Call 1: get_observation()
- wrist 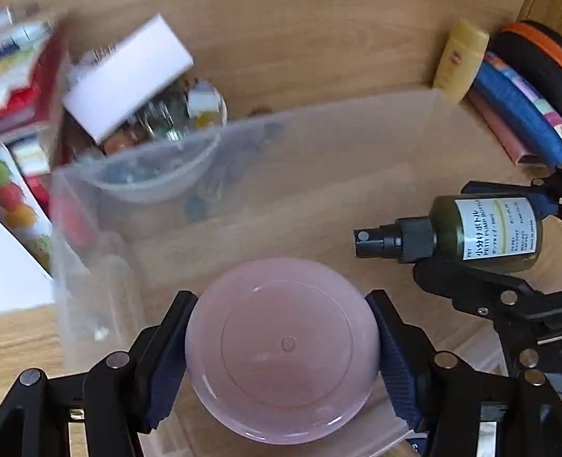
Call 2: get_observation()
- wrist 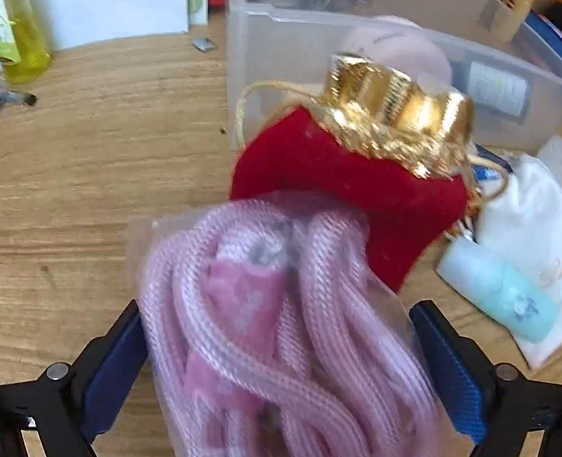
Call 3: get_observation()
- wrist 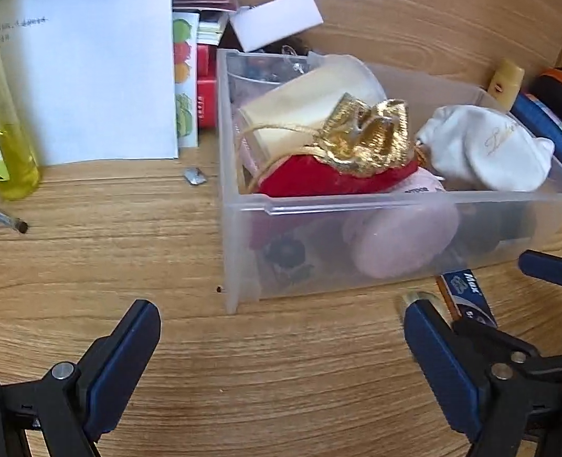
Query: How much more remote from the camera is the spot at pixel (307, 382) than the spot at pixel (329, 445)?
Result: 2.0 cm
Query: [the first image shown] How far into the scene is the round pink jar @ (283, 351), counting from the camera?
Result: 8.8 cm
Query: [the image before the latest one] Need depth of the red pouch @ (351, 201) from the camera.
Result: 8.6 cm
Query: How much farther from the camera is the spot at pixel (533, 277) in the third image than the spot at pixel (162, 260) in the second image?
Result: 10.1 cm
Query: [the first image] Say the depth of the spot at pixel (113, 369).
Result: 7.0 cm
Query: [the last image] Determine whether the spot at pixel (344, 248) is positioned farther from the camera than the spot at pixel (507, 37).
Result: No
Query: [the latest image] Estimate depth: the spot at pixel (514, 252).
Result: 18.6 cm
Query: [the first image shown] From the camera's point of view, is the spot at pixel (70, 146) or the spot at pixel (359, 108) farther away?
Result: The spot at pixel (359, 108)
